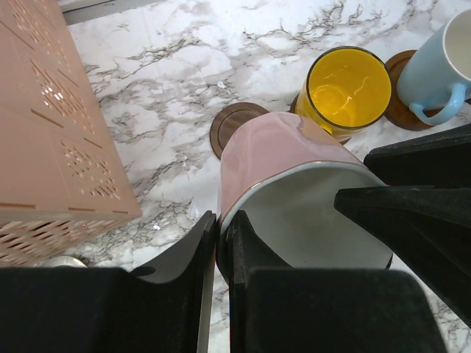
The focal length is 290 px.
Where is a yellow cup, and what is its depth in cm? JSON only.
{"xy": [348, 88], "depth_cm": 35.6}
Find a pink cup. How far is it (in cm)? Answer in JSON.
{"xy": [272, 147], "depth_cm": 13.2}
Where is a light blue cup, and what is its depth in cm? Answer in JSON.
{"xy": [441, 66], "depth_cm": 28.6}
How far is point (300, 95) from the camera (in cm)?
33.0
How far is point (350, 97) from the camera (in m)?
0.363
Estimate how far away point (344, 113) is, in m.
0.369
